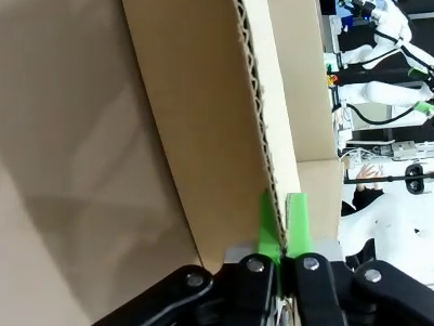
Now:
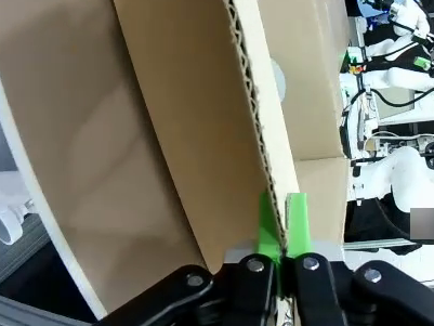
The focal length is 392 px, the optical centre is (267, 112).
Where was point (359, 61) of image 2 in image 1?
[334, 69]
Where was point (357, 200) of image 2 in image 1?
hidden
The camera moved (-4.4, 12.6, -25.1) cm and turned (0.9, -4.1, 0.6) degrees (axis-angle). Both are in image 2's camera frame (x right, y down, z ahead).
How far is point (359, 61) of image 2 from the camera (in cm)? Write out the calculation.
In image 1: (334, 69)
Lens distortion: small
Corrected for the turn = (334, 69) rotated by (-0.9, 4.1, -0.6) degrees = (363, 74)
Shift in y = 74 - 61 = 13 px
Pixels from centre = 74 - 112 = -38 px
Depth = (focal length * move down - pixels from centre * move ahead) / shift = (392 * 12.6 - (-38) * (-25.1)) / 13 = (4939.2 - 953.8) / 13 = 3985.4 / 13 = 306.6 cm
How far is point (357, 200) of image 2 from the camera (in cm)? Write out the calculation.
In image 1: hidden, so can't triangulate
Depth by eye ~ 129.5 cm
